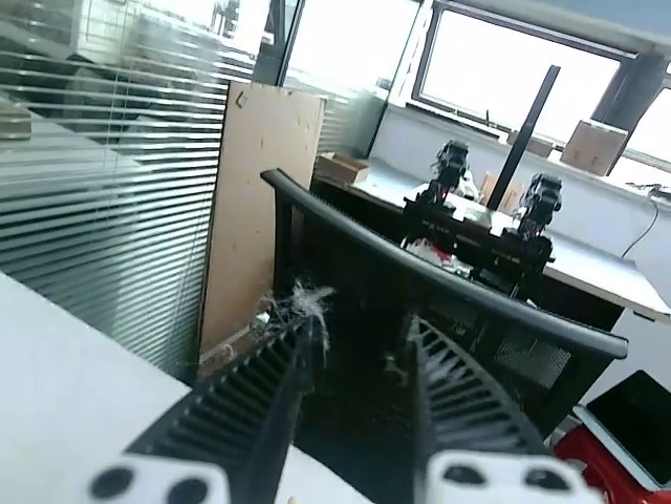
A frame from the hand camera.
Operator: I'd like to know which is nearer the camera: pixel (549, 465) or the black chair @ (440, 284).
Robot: pixel (549, 465)
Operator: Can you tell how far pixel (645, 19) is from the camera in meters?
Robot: 1.481
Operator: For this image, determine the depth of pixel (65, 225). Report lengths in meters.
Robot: 0.857
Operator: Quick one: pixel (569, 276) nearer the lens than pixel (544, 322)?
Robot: No.
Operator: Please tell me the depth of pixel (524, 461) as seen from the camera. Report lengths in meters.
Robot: 0.078
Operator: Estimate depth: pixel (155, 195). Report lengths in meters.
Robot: 1.011
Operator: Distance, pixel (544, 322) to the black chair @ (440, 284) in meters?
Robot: 0.114
